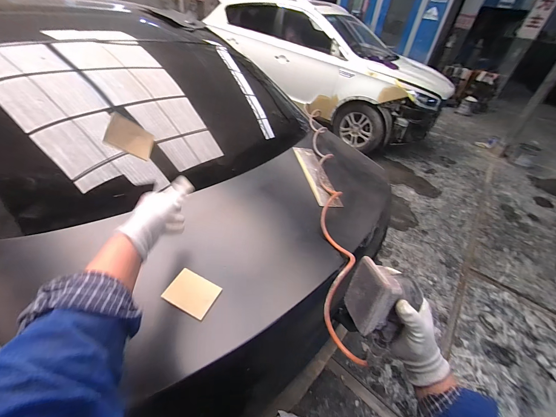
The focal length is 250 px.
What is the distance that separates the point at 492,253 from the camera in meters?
2.01

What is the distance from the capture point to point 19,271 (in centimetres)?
54.1

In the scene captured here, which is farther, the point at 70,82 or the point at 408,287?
the point at 70,82

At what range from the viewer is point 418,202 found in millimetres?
2452

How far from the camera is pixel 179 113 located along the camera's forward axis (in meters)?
2.29

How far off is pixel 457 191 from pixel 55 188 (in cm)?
296.4

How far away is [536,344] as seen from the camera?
1531 mm

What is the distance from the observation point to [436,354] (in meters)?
0.36

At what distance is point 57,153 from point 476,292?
9.514ft

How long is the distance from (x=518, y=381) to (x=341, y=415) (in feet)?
3.06

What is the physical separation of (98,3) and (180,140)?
942 millimetres

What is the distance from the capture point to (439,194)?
95.78 inches

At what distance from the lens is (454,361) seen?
1.62m

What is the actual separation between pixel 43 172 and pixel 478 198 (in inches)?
122.49

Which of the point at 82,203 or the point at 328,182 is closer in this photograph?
the point at 328,182

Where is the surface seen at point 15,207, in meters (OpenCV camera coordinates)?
(-1.098, -0.004, 1.049)

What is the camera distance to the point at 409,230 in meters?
2.25

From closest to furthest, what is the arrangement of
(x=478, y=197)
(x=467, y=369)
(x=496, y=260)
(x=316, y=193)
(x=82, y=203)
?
(x=316, y=193), (x=82, y=203), (x=467, y=369), (x=496, y=260), (x=478, y=197)

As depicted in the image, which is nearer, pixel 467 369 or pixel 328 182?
pixel 328 182

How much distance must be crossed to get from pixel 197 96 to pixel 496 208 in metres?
2.99

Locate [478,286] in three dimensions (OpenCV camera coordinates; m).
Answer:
(1.524, 0.593, 1.883)

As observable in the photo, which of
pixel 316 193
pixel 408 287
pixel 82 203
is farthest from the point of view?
pixel 82 203

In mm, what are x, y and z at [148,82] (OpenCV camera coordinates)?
(-1247, -1220, 2410)
